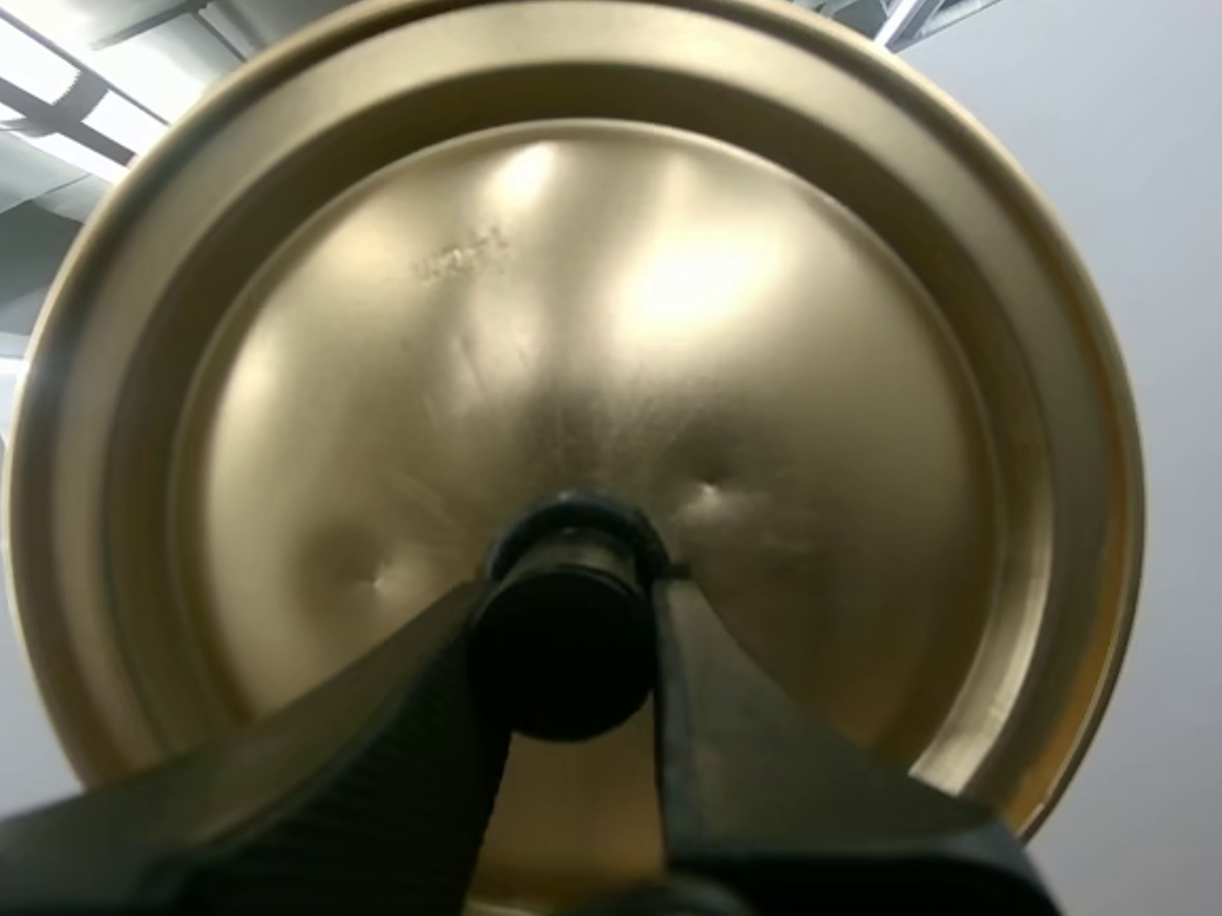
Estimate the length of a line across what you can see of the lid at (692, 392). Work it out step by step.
True size ~ 19.2 cm
Opposite edges: (35, 357), (1133, 416)
Size in pixels = sqrt((1133 - 35)**2 + (416 - 357)**2) = 1100 px
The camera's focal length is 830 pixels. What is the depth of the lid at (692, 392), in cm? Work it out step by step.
Depth = focal length * true size / size in pixels = 830 * 19.2 / 1100 = 14.5 cm
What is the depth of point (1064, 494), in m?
0.148
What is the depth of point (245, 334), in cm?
15.1
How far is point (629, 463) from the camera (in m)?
0.152
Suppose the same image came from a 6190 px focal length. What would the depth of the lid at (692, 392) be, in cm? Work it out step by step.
Depth = focal length * true size / size in pixels = 6190 * 19.2 / 1100 = 108.0 cm
